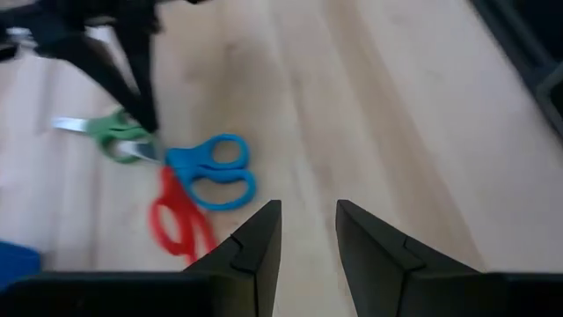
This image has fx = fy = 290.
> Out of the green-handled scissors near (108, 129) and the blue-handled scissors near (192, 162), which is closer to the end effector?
blue-handled scissors
